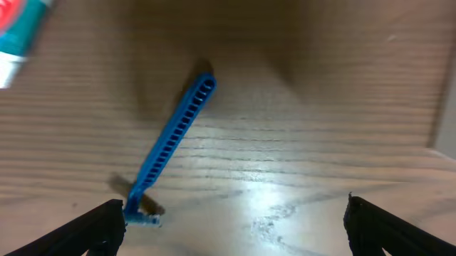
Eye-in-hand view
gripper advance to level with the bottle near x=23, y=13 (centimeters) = 6.2
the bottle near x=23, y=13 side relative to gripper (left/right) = left
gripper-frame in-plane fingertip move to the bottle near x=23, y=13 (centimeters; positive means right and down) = -10.6, -7.4
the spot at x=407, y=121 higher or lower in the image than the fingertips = higher
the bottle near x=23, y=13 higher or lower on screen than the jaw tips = higher
